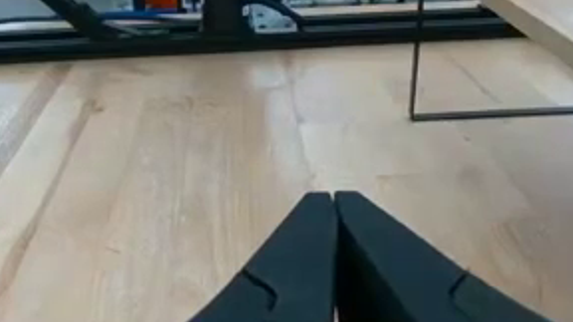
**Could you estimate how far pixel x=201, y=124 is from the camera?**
The distance between the camera and pixel x=201, y=124 comes out to 56.3 cm.

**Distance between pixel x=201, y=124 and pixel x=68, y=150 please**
Between pixel x=201, y=124 and pixel x=68, y=150, the distance is 11.4 cm.

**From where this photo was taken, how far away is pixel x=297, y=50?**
Pixel x=297, y=50 sits 74.2 cm from the camera.

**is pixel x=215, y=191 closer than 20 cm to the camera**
no

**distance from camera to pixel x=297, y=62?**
The distance from the camera to pixel x=297, y=62 is 70.6 cm.

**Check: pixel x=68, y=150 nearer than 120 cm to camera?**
yes

